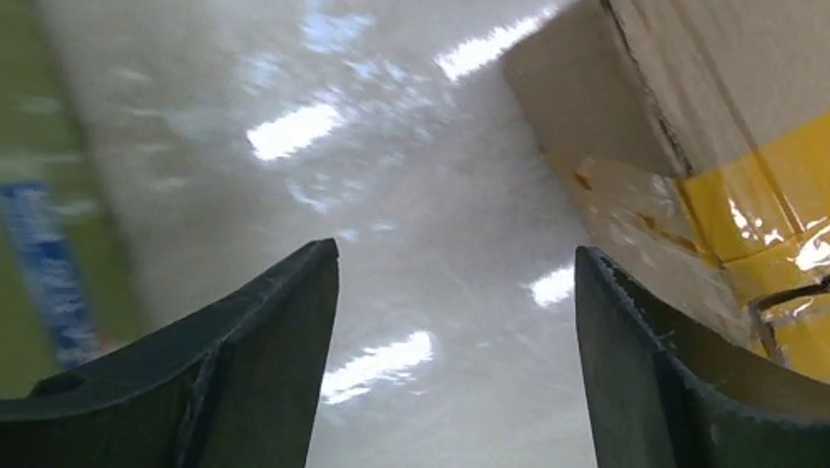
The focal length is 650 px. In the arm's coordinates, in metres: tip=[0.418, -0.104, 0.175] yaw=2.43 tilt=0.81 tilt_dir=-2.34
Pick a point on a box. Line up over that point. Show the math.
Box: at (805, 59)
Going straight down, the gripper lands at: (446, 188)
Gap right in the image ≈ 0.073 m
Gap up in the image ≈ 0.044 m
Image right, in the arm's axes = (cos(yaw), sin(yaw)) = (cos(2.43), sin(2.43)) = (-0.757, 0.653)
Image up, in the arm's axes = (-sin(yaw), cos(yaw)) = (-0.653, -0.757)
Move = gap right × image right + gap up × image up = 0.073 × (-0.757, 0.653) + 0.044 × (-0.653, -0.757) = (-0.084, 0.014) m
Target = tip + move = (0.418, -0.104) + (-0.084, 0.014) = (0.334, -0.090) m
Distance to move = √((-0.084)² + 0.014²) = 0.085 m
Lined up to begin with (within 0.02 m)? 0.085 ≥ 0.02, so no
